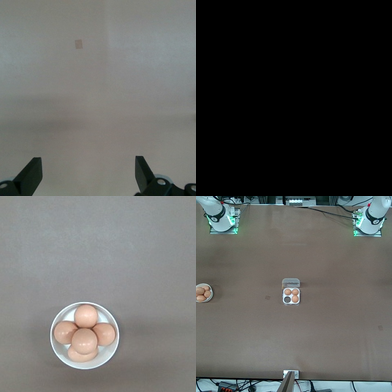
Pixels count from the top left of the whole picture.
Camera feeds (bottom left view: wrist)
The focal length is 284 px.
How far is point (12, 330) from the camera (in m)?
0.543
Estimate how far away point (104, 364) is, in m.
0.547
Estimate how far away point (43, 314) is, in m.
0.535
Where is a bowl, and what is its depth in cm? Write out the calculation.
Location: (58, 352)
Opposite edges: (50, 335), (119, 335)
Apparent span = 119 - 50 = 69 px
Physical span ~ 12.2 cm
Depth = focal length * physical span / apparent span = 284 * 12.2 / 69 = 50.2 cm
